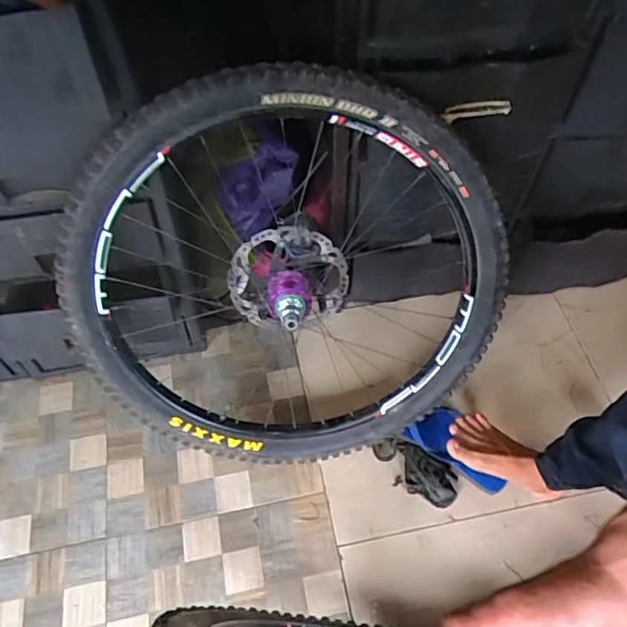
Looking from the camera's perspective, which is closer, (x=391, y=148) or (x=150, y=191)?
(x=391, y=148)

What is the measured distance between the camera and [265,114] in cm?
71.8

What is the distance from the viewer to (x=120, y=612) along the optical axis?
91.3cm

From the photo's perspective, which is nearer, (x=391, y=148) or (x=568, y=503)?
(x=391, y=148)

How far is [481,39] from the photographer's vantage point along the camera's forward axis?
741 millimetres

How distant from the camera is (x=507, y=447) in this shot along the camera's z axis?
963 millimetres

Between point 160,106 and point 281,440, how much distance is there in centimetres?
60.8

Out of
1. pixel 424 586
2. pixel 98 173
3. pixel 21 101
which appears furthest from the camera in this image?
pixel 424 586

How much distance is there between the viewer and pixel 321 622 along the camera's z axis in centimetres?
81.3

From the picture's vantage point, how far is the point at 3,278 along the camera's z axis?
35.73 inches

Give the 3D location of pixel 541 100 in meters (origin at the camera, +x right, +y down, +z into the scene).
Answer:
(0.335, -0.313, 0.801)

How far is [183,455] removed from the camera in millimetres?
1039

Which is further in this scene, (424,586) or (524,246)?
(524,246)

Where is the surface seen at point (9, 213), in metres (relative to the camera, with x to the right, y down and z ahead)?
(-0.456, -0.150, 0.818)

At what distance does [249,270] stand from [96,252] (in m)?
0.243

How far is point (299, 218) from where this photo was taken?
1094 mm

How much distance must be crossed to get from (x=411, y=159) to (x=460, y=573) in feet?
2.330

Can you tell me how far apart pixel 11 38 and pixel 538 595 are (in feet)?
2.219

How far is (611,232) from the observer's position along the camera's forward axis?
1.075 metres

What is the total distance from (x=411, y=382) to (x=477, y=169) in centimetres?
39.9

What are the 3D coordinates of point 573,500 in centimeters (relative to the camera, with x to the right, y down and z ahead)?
(46.8, 33.6, 98.1)

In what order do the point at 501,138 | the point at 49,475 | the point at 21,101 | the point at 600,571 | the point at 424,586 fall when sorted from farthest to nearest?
the point at 49,475 → the point at 424,586 → the point at 501,138 → the point at 21,101 → the point at 600,571

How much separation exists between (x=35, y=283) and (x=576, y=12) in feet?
3.040
